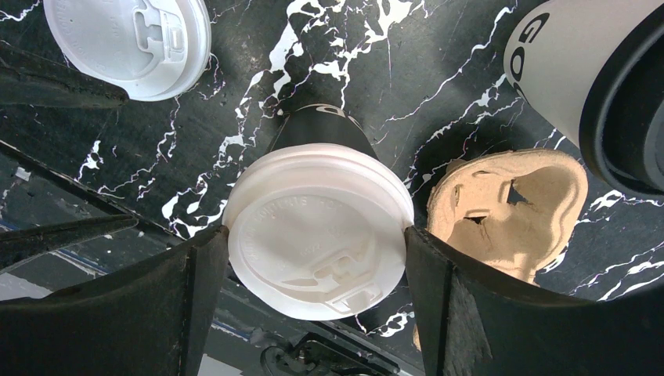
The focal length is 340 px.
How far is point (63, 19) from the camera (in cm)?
18.8
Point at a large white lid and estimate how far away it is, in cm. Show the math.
Location: (135, 42)
Endpoints: (63, 50), (209, 50)
Span in the image = 209 - 63 = 146 px
True span: about 8.3 cm
Distance from the camera = focal length * true span / span in the image = 340 * 8.3 / 146 = 19.3 cm
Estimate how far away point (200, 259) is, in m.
0.115
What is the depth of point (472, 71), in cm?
22.6
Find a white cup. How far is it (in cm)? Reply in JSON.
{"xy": [584, 56], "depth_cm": 13.9}
